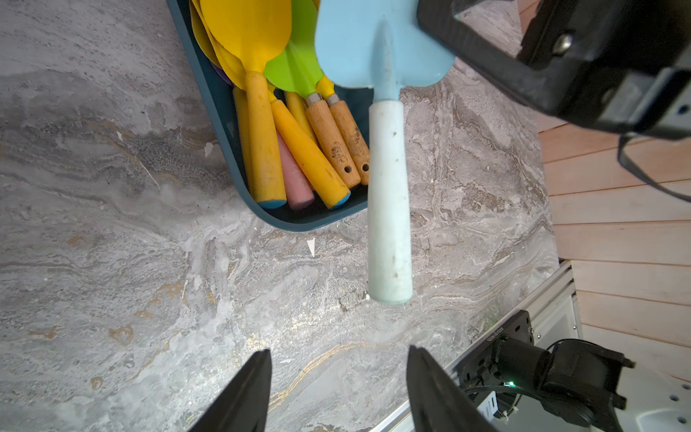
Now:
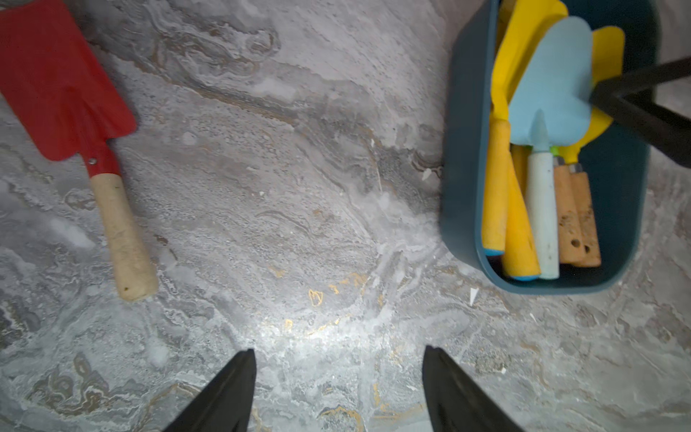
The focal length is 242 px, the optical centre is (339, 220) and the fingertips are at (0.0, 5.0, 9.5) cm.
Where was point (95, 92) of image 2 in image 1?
out of view
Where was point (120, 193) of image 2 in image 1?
out of view
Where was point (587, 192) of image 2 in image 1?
[350, 117]
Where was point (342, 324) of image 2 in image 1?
[173, 345]
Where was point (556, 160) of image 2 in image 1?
[312, 97]
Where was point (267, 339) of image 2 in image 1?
[72, 416]
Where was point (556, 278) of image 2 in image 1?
[350, 196]
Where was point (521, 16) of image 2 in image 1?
out of view
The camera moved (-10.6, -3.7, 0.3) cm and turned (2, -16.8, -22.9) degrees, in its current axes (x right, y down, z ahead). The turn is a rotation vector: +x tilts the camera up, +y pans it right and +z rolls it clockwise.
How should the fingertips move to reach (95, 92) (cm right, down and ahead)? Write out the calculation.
Match in image 1: out of view, so can't triangulate
Depth ≈ 17.8 cm
Right of the camera ≈ -18.0 cm
Down from the camera ≈ -8.9 cm
Offset = (right, down, depth) − fingertips = (-18.0, -8.9, 17.8) − (0.0, 5.0, 9.5) = (-18.0, -13.9, 8.3) cm
Between the fingers? no
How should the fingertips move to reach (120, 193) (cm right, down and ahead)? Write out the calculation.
Match in image 1: out of view, so can't triangulate
Depth ≈ 17.5 cm
Right of the camera = (x − centre x) × depth / focal length = (120 − 339) × 17.5 / 242 = -15.8 cm
Down from the camera = (y − centre y) × depth / focal length = (193 − 220) × 17.5 / 242 = -2.0 cm
Offset = (right, down, depth) − fingertips = (-15.8, -2.0, 17.5) − (0.0, 5.0, 9.5) = (-15.8, -7.0, 8.0) cm
Between the fingers? no
